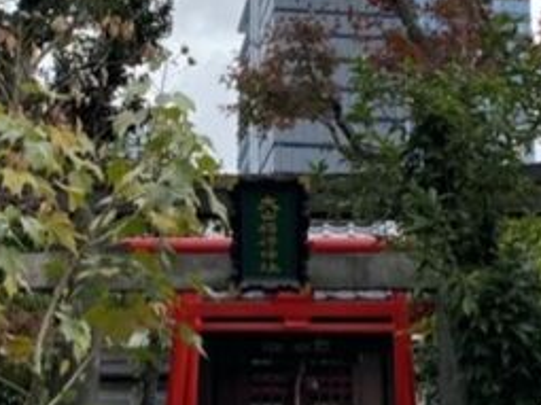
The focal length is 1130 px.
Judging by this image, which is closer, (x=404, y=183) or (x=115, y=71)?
(x=404, y=183)

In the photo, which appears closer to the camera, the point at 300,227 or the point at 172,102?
the point at 172,102

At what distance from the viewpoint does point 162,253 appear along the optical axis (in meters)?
4.74

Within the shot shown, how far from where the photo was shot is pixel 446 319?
6.80m

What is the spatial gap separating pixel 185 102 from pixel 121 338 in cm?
101

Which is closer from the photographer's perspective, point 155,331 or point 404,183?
point 155,331

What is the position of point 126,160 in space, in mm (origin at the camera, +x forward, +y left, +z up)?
(4659, 592, 173)

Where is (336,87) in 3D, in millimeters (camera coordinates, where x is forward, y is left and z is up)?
(12159, -706, 1223)

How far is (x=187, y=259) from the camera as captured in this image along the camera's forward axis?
27.8 ft

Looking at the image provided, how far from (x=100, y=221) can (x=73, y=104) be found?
3742 mm

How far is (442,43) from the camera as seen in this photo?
11.3 metres

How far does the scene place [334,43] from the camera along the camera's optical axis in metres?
12.5

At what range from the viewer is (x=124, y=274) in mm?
4665

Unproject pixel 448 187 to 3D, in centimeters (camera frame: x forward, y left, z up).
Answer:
(639, -101, 8)

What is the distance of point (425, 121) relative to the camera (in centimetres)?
635

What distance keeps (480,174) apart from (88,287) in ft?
8.36

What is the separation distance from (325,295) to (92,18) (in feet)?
13.4

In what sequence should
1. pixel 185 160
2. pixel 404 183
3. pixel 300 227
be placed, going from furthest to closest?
pixel 300 227 > pixel 404 183 > pixel 185 160

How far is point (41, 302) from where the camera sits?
636 cm

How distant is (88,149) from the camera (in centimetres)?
460

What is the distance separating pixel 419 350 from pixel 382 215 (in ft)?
17.1

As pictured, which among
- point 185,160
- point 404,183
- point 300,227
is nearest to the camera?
point 185,160

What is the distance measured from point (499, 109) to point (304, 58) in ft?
19.1
